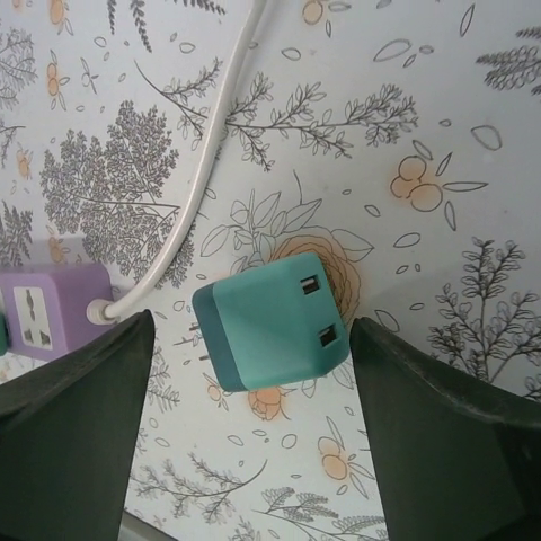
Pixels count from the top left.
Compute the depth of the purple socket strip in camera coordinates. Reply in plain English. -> That's 23.8 centimetres.
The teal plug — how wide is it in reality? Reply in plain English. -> 4.9 centimetres or so.
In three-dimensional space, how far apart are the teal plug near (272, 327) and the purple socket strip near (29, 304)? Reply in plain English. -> The distance is about 15.8 centimetres.
